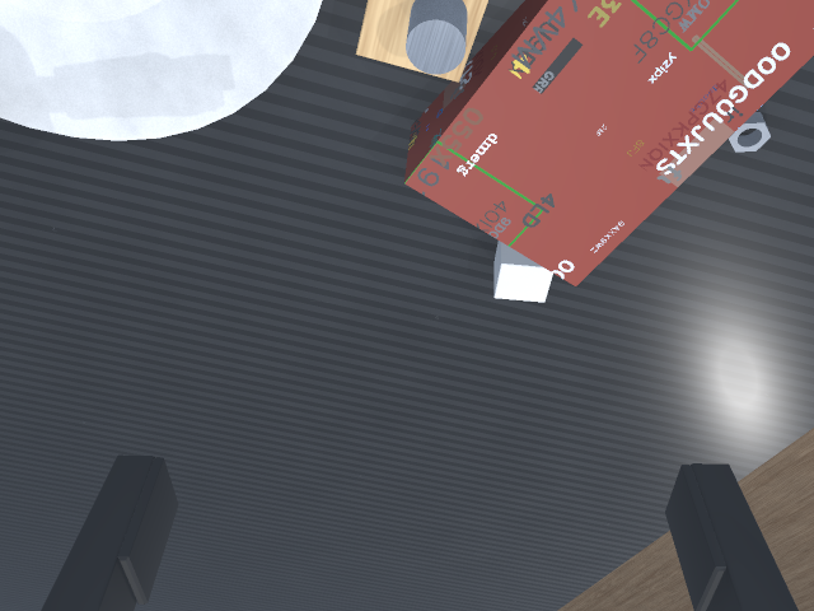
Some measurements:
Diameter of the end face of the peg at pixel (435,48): 2.2 centimetres
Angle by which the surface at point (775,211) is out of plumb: 90°
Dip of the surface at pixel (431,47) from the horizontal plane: 0°
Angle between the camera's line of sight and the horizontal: 40°
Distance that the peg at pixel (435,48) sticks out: 2.3 centimetres
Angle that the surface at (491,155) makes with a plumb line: 76°
